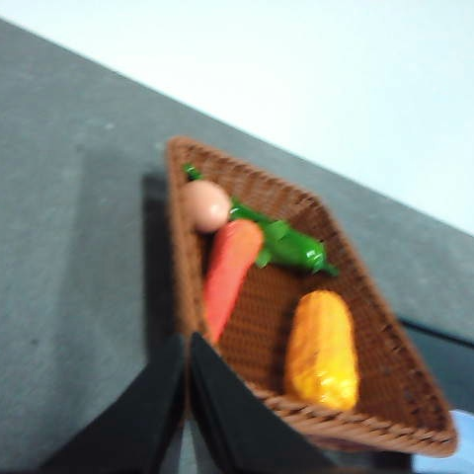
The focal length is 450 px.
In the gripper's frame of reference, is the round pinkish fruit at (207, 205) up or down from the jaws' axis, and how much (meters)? down 0.042 m
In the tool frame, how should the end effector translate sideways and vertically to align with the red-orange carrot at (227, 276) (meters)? right 0.029 m, then down 0.073 m
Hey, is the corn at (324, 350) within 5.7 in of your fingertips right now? no
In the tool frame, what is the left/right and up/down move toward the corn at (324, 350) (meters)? right 0.090 m, then down 0.103 m
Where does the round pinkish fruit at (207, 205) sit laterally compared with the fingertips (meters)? right 0.017 m
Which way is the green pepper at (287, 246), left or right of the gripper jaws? right
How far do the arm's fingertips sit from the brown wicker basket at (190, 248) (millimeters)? 178 mm
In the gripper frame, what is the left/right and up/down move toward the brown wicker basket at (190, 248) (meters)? right 0.001 m, then down 0.041 m
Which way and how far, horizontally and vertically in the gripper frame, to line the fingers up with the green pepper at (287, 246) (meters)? right 0.093 m, then down 0.083 m
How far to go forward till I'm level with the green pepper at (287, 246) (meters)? 0.284 m
